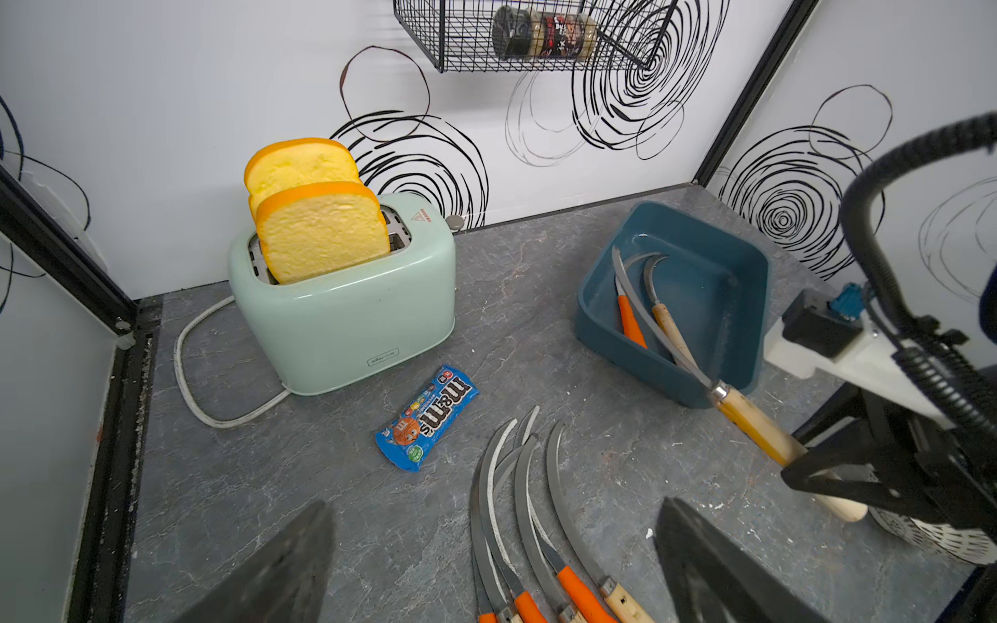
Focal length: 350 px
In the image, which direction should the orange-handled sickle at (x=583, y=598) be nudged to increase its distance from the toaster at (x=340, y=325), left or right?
Right.

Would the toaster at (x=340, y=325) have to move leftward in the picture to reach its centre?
No.

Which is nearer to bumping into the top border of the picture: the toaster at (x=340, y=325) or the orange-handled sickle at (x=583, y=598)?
The toaster.

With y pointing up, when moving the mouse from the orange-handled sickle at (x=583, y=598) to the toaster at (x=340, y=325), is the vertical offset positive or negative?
Positive.

